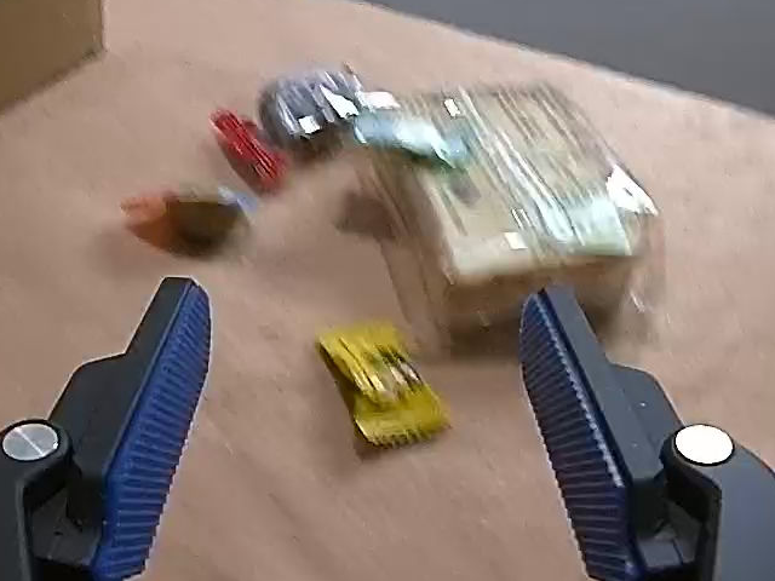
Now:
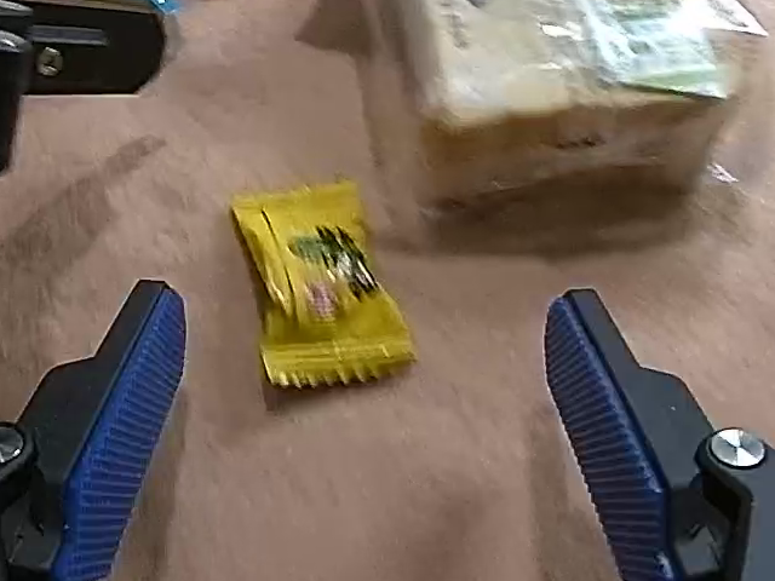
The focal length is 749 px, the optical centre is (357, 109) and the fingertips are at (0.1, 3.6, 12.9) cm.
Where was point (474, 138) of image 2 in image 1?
[473, 291]
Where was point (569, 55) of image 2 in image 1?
[530, 233]
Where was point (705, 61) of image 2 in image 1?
[618, 232]
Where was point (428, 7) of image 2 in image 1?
[435, 206]
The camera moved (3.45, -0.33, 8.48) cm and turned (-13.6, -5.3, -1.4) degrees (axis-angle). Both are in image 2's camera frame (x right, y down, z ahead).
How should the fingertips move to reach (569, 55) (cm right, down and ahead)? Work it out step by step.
Same point in image 1: (530, 233)
Lens distortion: small
With the camera's turn undone = (530, 233) rotated by (13.6, 5.3, 1.4) degrees = (602, 60)
Shift in x = 602 - 569 = 33 px
Pixels from centre = 602 - 357 = 245 px
Depth = (focal length * move right - pixels from centre * move ahead) / shift = (749 * 3.45 - 245 * 8.48) / 33 = (2584.05 - 2077.6) / 33 = 506.45 / 33 = 15.3 cm
Right of the camera = (x - centre x) * depth / focal length = (569 - 357) * 15.3 / 749 = 4.3 cm
Down from the camera = (y - centre y) * depth / focal length = (55 - 109) * 15.3 / 749 = -1.1 cm
From the fingertips = (right, down, depth) - fingertips = (4.3, -1.1, 15.3) - (0.1, 3.6, 12.9) = (4.2, -4.7, 2.4) cm
Between the fingers? no
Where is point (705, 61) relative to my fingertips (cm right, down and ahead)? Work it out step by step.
Same point in image 1: (618, 232)
Lens distortion: too large to triangulate
Depth ~ 15.7 cm
Right of the camera ~ 7.9 cm
Down from the camera ~ -1.1 cm
From the fingertips = (right, down, depth) - fingertips = (7.9, -1.1, 15.7) - (0.1, 3.6, 12.9) = (7.8, -4.7, 2.8) cm
Between the fingers? no
